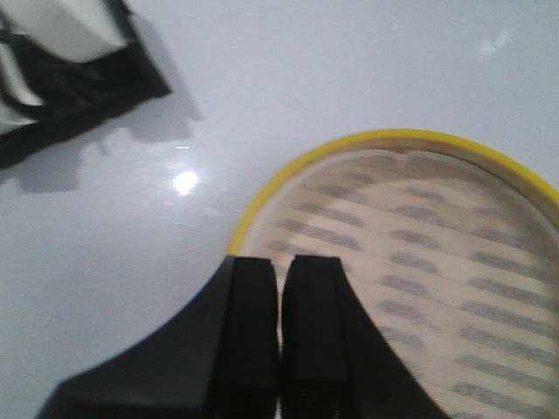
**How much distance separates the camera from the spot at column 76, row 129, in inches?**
roughly 16.5 in

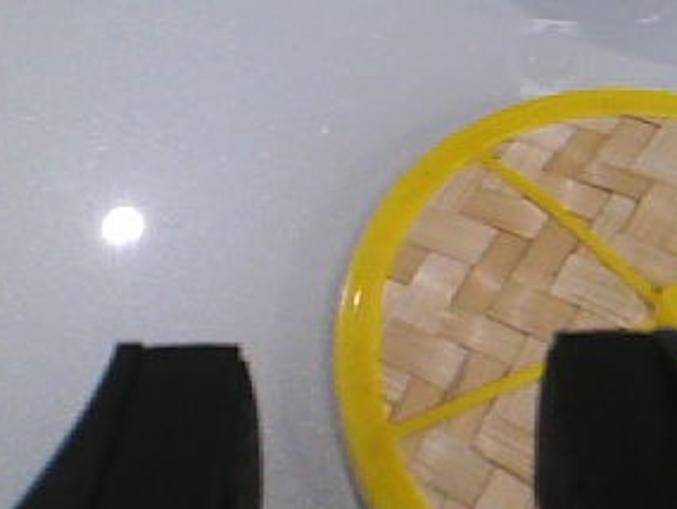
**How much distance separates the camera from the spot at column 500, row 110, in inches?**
roughly 17.8 in

